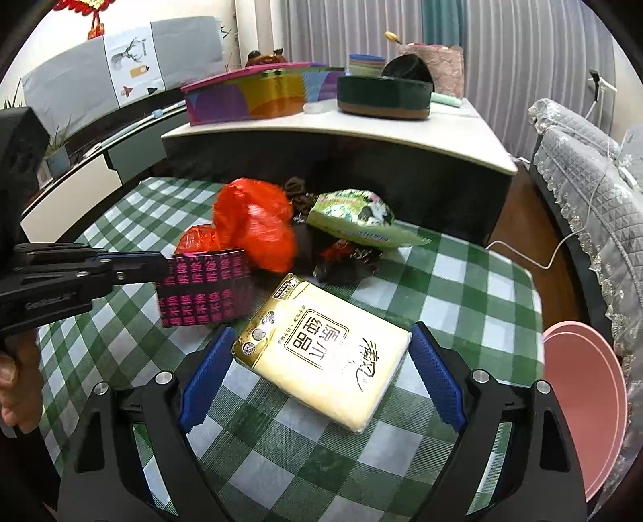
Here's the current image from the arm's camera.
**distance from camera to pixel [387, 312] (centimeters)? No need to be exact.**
19 centimeters.

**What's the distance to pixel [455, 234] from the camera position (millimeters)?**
249 millimeters.

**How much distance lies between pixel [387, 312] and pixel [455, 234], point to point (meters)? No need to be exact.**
0.13 meters.

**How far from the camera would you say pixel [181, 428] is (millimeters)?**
54 millimeters.

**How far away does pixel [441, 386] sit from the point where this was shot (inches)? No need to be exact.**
3 inches.

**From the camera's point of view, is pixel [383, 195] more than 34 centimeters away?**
No.

